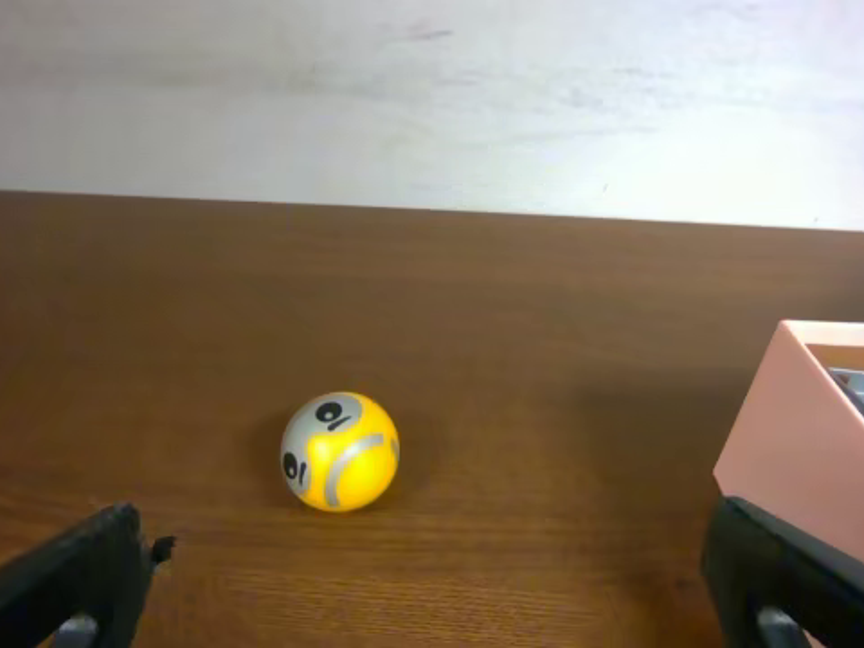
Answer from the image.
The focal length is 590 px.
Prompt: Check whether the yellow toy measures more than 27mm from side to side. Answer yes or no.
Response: yes

